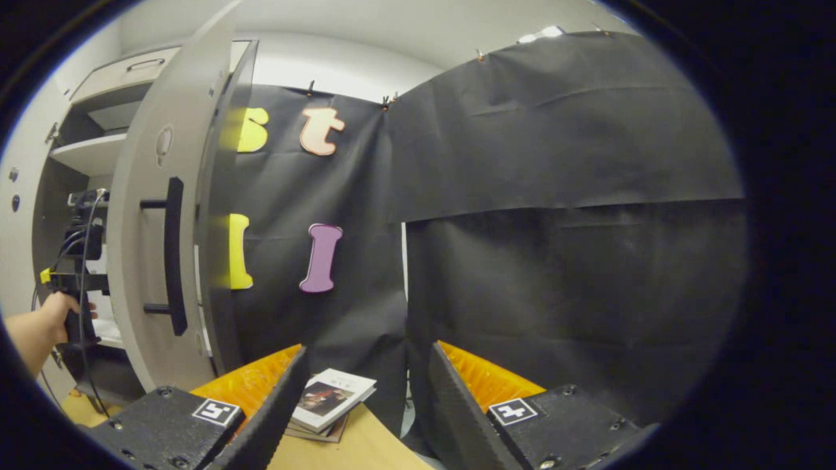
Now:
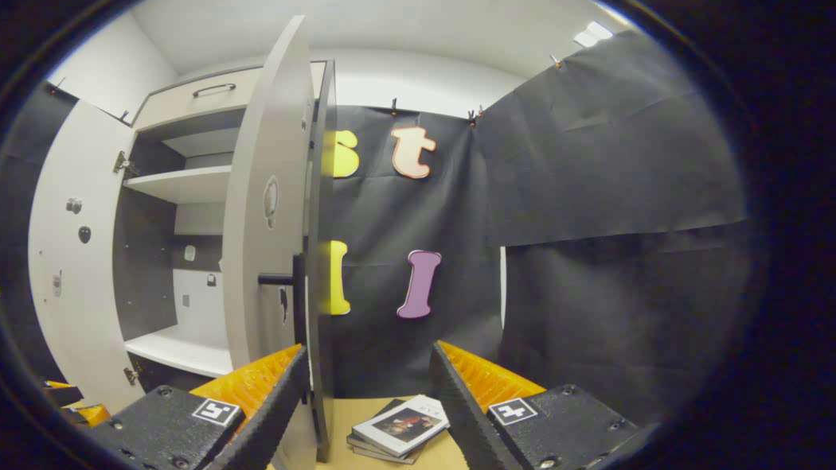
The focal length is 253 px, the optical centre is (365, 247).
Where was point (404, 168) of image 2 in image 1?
[310, 145]
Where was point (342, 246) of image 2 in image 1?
[243, 220]
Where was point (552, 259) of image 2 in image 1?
[450, 233]
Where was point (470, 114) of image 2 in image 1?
[384, 100]
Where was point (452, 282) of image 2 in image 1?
[354, 257]
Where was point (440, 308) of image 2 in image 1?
[343, 282]
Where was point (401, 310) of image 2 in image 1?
[304, 284]
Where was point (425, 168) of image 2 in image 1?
[331, 146]
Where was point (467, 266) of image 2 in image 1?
[369, 241]
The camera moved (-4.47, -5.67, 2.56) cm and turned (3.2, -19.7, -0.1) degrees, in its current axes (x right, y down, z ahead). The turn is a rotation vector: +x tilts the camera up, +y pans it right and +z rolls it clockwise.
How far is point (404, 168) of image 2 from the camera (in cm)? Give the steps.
In image 1: (310, 145)
Lens distortion: too large to triangulate
Depth by eye: about 94.8 cm
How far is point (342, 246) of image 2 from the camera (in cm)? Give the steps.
In image 1: (243, 220)
Lens distortion: too large to triangulate
Depth by eye: about 89.6 cm
